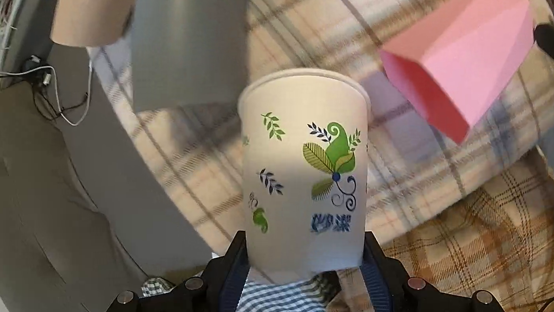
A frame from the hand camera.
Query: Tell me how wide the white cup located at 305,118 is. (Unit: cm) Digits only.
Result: 5
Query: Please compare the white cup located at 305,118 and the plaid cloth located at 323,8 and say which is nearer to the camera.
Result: white cup
